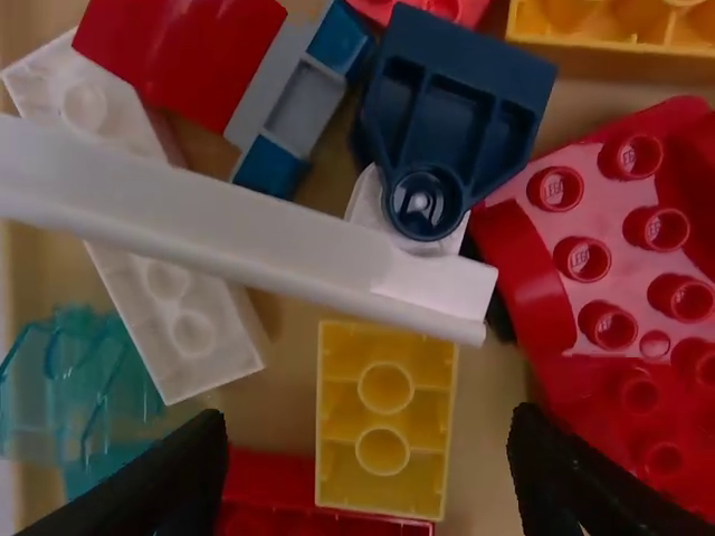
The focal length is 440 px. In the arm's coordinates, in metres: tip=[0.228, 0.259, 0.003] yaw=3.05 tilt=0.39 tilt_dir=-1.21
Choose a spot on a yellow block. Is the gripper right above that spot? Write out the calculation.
Yellow block: pixel (384, 419)
Spot straight below the gripper: (376, 413)
Error right in the picture ≈ 0.002 m
Error up in the picture ≈ -0.002 m
Picture right, in the arm's axes = (cos(yaw), sin(yaw)) = (cos(3.05), sin(3.05)) = (-0.996, 0.091)
Picture up, in the arm's axes = (-sin(yaw), cos(yaw)) = (-0.091, -0.996)
Move = error right · picture right + error up · picture up = 0.002 · (-0.996, 0.091) + (-0.002) · (-0.091, -0.996) = (-0.002, 0.002) m
New position = tip + move = (0.228, 0.259) + (-0.002, 0.002) = (0.226, 0.261) m
Distance to move = √((-0.002)² + 0.002²) = 0.003 m
Lined up (within 0.02 m)? 0.003 < 0.02, so yes
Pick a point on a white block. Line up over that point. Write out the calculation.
White block: pixel (168, 302)
Spot straight below the gripper: (376, 413)
Error right in the picture ≈ -0.056 m
Error up in the picture ≈ 0.025 m
Picture right, in the arm's axes = (cos(yaw), sin(yaw)) = (cos(3.05), sin(3.05)) = (-0.996, 0.091)
Picture up, in the arm's axes = (-sin(yaw), cos(yaw)) = (-0.091, -0.996)
Move = error right · picture right + error up · picture up = -0.056 · (-0.996, 0.091) + 0.025 · (-0.091, -0.996) = (0.054, -0.030) m
New position = tip + move = (0.228, 0.259) + (0.054, -0.030) = (0.282, 0.229) m
Distance to move = √(0.054² + (-0.030)²) = 0.062 m
Lined up already (within 0.02 m)? 0.062 ≥ 0.02, so no
